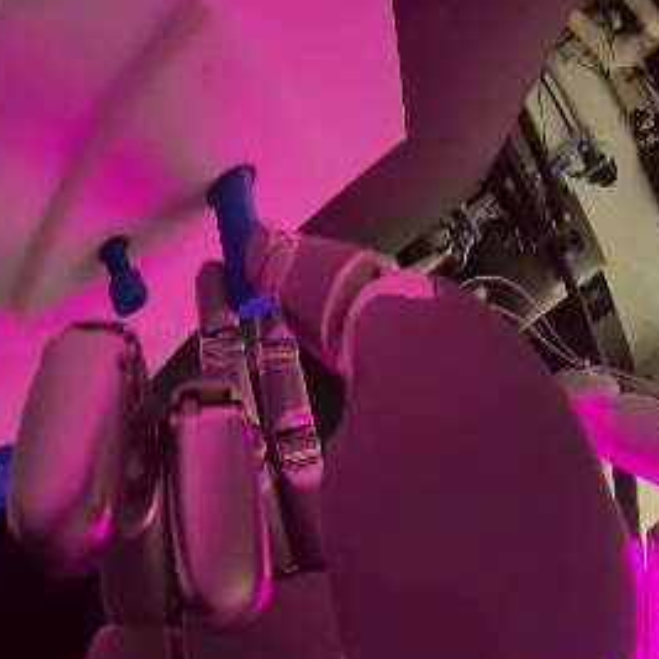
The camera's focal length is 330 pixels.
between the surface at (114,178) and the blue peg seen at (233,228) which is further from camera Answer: blue peg seen at (233,228)
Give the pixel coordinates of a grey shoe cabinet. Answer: No grey shoe cabinet in view.
